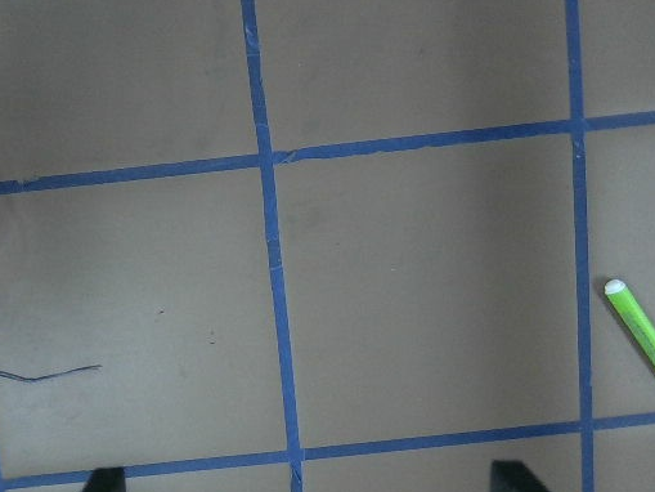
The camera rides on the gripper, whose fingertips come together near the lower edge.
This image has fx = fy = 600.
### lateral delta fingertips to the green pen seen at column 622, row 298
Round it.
Roughly 26 centimetres right for the green pen seen at column 622, row 298.

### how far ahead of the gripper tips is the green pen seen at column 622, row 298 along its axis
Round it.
Roughly 30 centimetres ahead of the tips.

